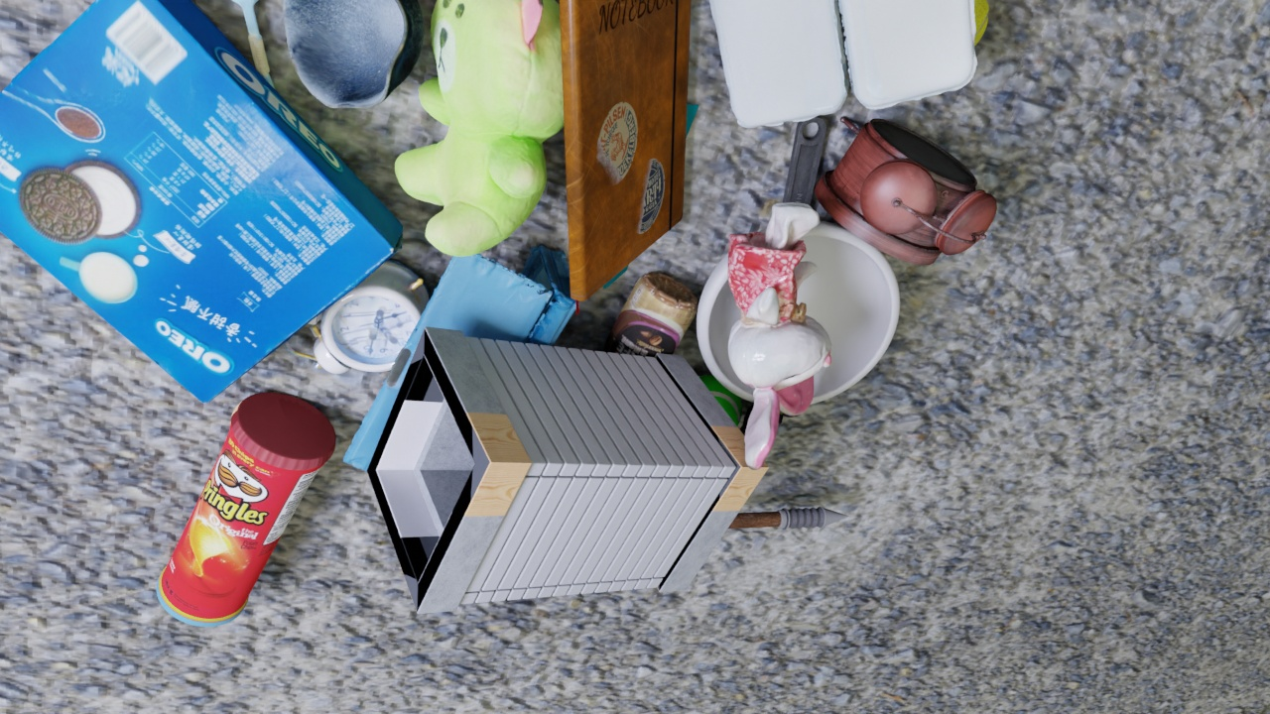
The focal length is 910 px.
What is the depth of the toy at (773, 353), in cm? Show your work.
Edges: (741, 233), (762, 466)
True span across the line of sight ~ 18.4 cm
Span in the image = sqrt((762 - 741)**2 + (466 - 233)**2) = 234 px
Distance = focal length * true span / span in the image = 910 * 18.4 / 234 = 71.6 cm
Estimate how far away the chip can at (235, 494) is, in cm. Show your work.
Edges: (300, 398), (188, 623)
True span across the line of sight ~ 22.2 cm
Span in the image = sqrt((300 - 188)**2 + (623 - 398)**2) = 251 px
Distance = focal length * true span / span in the image = 910 * 22.2 / 251 = 80.5 cm
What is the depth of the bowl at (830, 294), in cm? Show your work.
Edges: (696, 314), (899, 314)
True span across the line of sight ~ 18.0 cm
Span in the image = 899 - 696 = 203 px
Distance = focal length * true span / span in the image = 910 * 18.0 / 203 = 80.7 cm
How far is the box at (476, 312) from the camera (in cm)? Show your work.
Edges: (343, 458), (575, 301)
True span across the line of sight ~ 23.5 cm
Span in the image = sqrt((575 - 343)**2 + (458 - 301)**2) = 280 px
Distance = focal length * true span / span in the image = 910 * 23.5 / 280 = 76.4 cm
